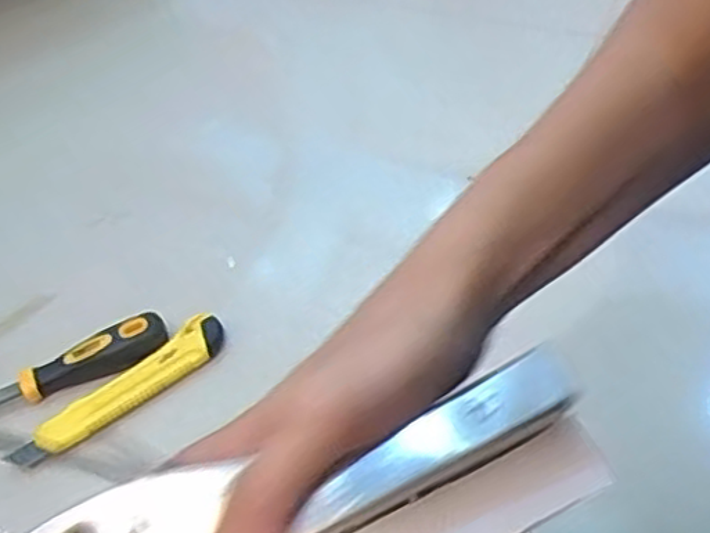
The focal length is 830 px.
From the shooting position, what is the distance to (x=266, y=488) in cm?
22.8

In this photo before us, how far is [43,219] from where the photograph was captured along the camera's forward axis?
2.375ft

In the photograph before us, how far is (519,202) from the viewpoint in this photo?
0.898ft

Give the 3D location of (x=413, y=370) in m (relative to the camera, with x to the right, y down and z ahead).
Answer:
(0.017, 0.030, 0.245)

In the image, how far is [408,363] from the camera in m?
0.245

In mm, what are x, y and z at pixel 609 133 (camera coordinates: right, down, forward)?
(88, -46, 287)

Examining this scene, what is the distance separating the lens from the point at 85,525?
24.1 cm

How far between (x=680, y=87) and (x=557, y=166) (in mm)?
57

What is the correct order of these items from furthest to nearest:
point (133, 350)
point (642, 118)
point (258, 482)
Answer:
point (133, 350) > point (642, 118) > point (258, 482)

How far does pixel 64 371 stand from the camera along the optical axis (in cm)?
58.9

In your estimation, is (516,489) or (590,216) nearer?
(516,489)

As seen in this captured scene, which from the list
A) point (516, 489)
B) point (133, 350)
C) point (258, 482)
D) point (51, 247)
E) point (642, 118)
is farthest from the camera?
point (51, 247)

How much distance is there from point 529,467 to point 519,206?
0.083 m

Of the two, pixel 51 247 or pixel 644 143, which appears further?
pixel 51 247

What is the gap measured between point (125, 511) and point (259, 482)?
45 mm

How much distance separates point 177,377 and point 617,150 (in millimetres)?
388

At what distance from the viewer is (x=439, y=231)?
0.918ft

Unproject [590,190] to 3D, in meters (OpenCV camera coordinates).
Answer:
(0.081, -0.026, 0.285)

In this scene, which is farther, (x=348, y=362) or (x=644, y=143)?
(x=644, y=143)

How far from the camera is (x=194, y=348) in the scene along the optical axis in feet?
1.953

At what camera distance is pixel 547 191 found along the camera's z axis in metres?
0.277

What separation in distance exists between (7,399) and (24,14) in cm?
65.6

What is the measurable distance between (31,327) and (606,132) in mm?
515
